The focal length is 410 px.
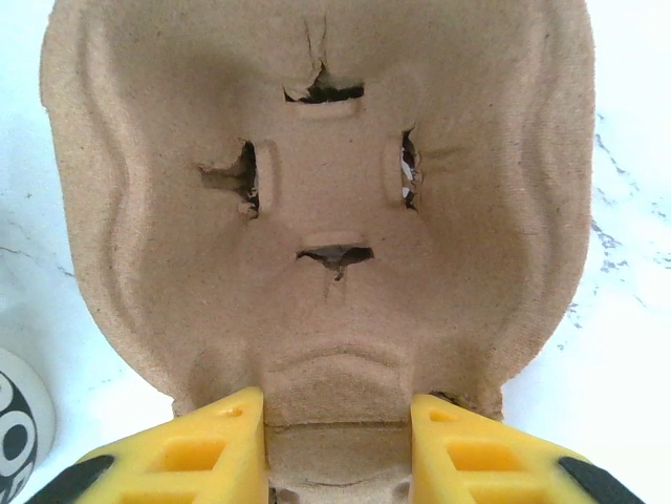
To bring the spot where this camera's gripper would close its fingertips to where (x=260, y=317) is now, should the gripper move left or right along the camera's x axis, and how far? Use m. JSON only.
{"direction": "left", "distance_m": 0.018}

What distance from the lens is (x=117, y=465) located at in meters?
0.061

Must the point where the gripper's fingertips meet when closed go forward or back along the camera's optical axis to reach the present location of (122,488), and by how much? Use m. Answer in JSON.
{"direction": "back", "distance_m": 0.036}

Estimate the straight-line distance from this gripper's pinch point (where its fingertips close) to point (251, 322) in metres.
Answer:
0.029

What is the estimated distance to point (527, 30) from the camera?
76 millimetres

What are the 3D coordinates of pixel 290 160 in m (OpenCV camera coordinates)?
(-0.013, -0.028, 0.119)

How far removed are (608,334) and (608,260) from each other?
0.089ft

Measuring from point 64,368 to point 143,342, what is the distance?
0.097 meters

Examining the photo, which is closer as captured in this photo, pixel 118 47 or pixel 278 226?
pixel 118 47

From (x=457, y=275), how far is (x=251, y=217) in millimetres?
60

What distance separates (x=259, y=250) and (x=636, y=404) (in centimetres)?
15.0

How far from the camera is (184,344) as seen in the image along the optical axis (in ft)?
0.295

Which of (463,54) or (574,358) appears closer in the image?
(463,54)

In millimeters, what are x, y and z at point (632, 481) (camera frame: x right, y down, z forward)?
(114, 86, 157)

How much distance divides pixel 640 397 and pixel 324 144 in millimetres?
148

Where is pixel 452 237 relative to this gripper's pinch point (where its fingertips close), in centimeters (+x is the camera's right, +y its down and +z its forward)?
(2.9, -4.0, 1.1)

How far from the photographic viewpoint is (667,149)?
141 mm

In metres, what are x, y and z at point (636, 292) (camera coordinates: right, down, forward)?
(0.109, 0.013, 0.147)

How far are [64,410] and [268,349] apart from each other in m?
0.120

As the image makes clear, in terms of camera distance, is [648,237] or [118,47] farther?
[648,237]

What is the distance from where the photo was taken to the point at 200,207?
0.102 meters

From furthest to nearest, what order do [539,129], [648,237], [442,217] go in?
[648,237] → [442,217] → [539,129]

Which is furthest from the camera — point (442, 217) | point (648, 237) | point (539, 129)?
point (648, 237)

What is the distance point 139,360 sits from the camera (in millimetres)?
85

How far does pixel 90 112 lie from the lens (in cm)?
7.9

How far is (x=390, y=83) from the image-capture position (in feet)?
0.368

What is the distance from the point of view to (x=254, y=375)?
8.9 centimetres
